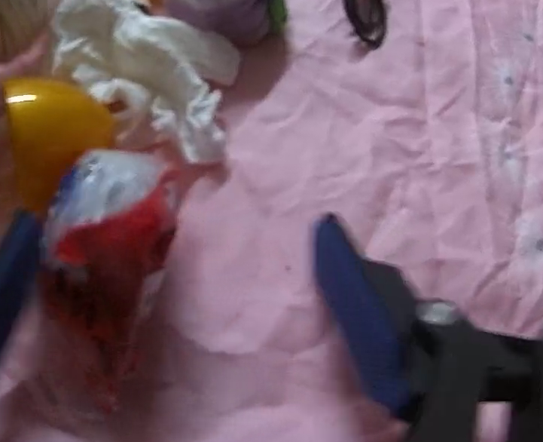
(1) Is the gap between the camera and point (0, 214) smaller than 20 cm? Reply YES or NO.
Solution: YES.
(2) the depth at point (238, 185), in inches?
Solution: 5.7 in from the camera.
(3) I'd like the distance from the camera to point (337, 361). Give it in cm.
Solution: It's roughly 12.0 cm from the lens.
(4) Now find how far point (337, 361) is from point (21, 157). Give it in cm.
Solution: Just about 10.4 cm.
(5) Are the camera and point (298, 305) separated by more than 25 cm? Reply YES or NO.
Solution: NO.
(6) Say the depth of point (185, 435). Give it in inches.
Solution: I'd say 4.2 in.
